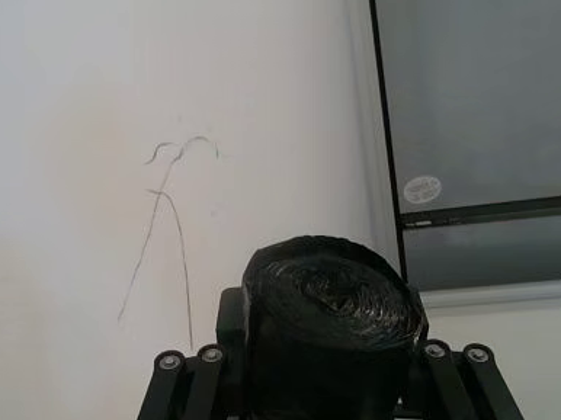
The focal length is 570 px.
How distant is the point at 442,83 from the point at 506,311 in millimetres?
404

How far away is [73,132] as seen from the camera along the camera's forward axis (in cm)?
29.9

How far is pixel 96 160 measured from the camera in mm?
315

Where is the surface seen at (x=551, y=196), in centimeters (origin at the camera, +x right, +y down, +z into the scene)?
(47.8, -2.3, 99.1)

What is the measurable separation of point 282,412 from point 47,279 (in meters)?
0.180

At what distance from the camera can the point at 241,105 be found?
19.91 inches

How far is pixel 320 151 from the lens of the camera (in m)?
0.731

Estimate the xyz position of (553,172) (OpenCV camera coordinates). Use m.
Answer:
(0.475, -0.066, 0.982)

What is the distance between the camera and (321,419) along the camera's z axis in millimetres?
138

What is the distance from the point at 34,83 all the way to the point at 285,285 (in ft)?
0.609

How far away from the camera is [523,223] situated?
3.329 ft

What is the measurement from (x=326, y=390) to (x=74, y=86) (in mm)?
227

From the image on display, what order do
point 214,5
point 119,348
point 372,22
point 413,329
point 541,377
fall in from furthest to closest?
point 372,22 → point 541,377 → point 214,5 → point 119,348 → point 413,329

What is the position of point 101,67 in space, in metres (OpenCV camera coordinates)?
(-0.098, -0.077, 0.322)

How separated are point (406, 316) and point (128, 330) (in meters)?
0.228

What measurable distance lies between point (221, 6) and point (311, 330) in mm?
390

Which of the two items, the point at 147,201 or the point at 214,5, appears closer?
the point at 147,201

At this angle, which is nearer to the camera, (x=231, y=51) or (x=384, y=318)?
(x=384, y=318)

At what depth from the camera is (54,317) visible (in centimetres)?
28.1

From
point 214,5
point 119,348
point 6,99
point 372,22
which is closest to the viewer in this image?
point 6,99

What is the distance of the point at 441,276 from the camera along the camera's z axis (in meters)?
1.080

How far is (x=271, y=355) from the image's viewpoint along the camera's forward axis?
141mm

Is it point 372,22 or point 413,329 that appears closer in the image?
point 413,329
